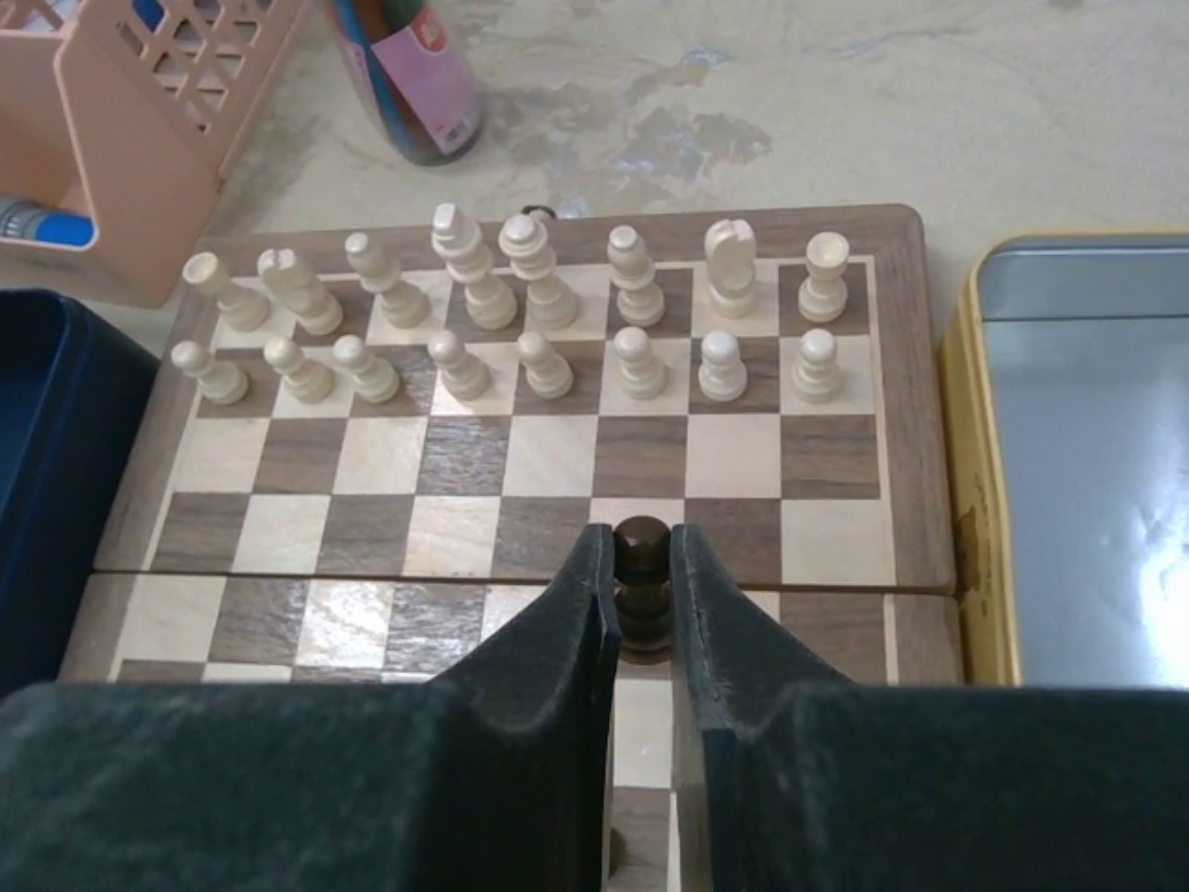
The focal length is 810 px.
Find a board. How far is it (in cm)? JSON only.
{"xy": [426, 487], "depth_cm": 27.3}
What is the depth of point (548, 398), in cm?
28.0
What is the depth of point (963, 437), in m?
0.250
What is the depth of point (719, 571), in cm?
11.8
